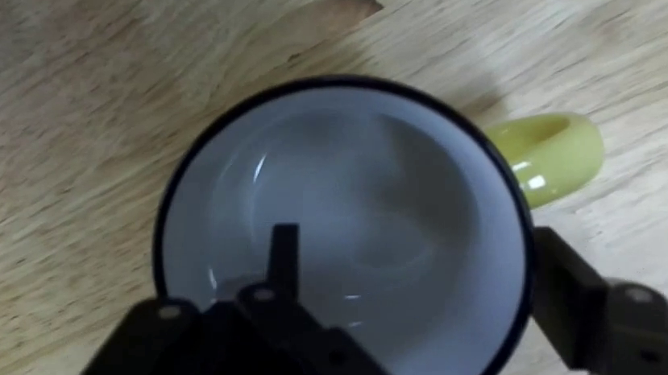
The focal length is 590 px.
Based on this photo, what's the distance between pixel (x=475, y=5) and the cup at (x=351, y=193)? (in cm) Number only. 8
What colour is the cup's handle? Yellow-green.
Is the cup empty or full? The cup looks empty.
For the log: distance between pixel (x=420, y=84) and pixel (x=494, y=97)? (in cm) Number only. 3
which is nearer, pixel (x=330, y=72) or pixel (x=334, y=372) pixel (x=334, y=372)
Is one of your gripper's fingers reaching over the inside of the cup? Yes, one is.
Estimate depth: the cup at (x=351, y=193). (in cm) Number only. 22
